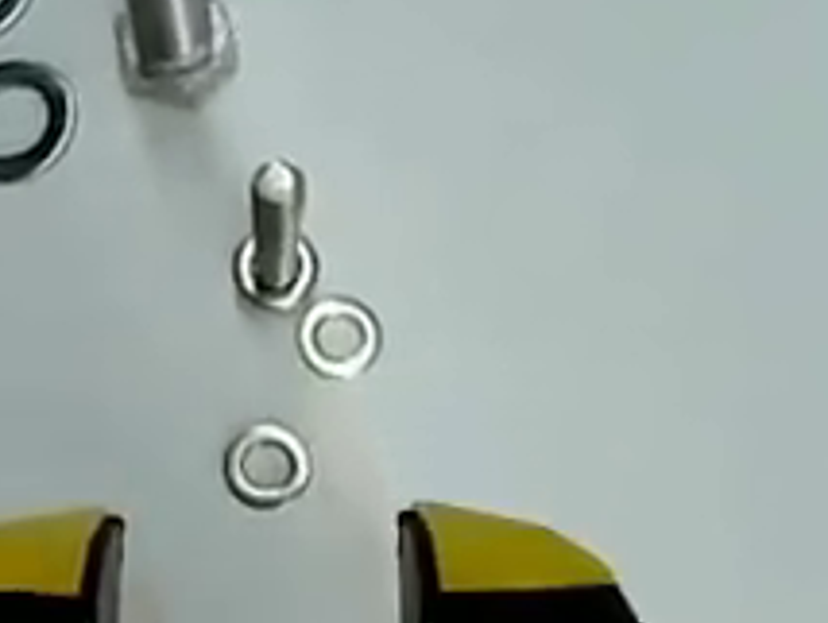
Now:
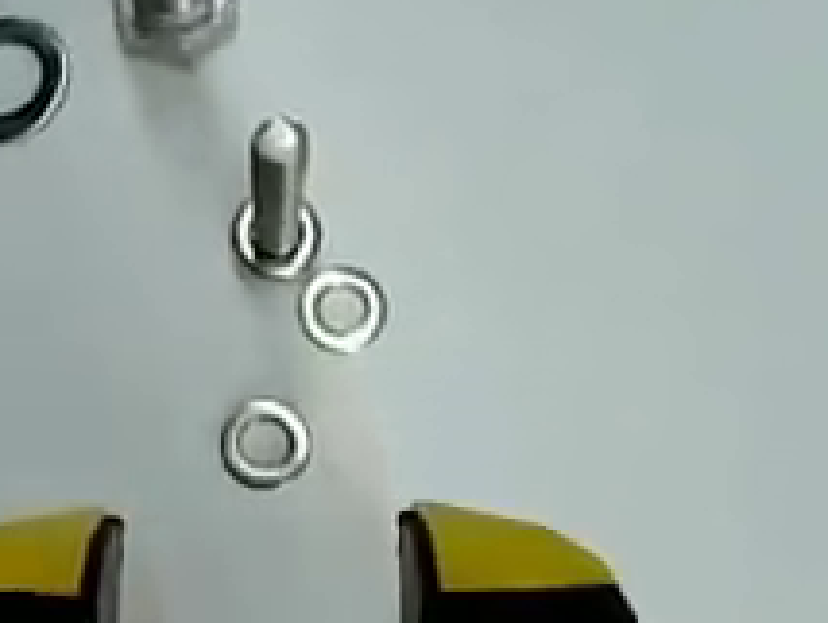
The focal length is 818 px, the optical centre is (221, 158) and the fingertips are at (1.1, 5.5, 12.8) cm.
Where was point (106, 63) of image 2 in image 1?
[111, 103]
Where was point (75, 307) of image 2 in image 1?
[83, 337]
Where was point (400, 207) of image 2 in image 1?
[393, 238]
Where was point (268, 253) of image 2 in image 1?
[268, 285]
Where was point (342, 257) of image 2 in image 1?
[339, 287]
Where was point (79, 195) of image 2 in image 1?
[84, 230]
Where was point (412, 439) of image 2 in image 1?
[408, 461]
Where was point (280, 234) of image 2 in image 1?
[279, 267]
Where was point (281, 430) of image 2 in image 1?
[283, 453]
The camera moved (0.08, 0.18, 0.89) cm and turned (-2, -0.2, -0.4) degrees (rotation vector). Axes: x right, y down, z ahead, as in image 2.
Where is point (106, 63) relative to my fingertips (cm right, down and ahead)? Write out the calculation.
Match in image 1: (111, 103)
Lens distortion: small
Without the rotation = (111, 103) rotated by (2, 0.2, 0.4) degrees = (114, 74)
Shift in y = 74 - 63 = 11 px
Pixels from centre = 74 - 158 = -84 px
Depth = (focal length * move down - pixels from centre * move ahead) / shift = (818 * 0.18 - (-84) * 0.89) / 11 = (147.24 - (-74.76)) / 11 = 222 / 11 = 20.2 cm
Right of the camera = (x - centre x) * depth / focal length = (106 - 221) * 20.2 / 818 = -2.8 cm
Down from the camera = (y - centre y) * depth / focal length = (63 - 158) * 20.2 / 818 = -2.3 cm
From the fingertips = (right, down, depth) - fingertips = (-2.8, -2.3, 20.2) - (1.1, 5.5, 12.8) = (-3.9, -7.8, 7.4) cm
Between the fingers? no
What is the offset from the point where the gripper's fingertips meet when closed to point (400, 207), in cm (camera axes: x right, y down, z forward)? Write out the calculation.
Match in image 1: (393, 238)
Lens distortion: small
Without the rotation = (393, 238) rotated by (2, 0.2, 0.4) degrees = (395, 211)
Shift in x = 395 - 400 = -5 px, too small to triangulate
Depth ~ 18.5 cm
Right of the camera = (x - centre x) * depth / focal length = (400 - 221) * 18.5 / 818 = 4.0 cm
Down from the camera = (y - centre y) * depth / focal length = (207 - 158) * 18.5 / 818 = 1.1 cm
From the fingertips = (right, down, depth) - fingertips = (4.0, 1.1, 18.5) - (1.1, 5.5, 12.8) = (2.9, -4.4, 5.7) cm
Between the fingers? no
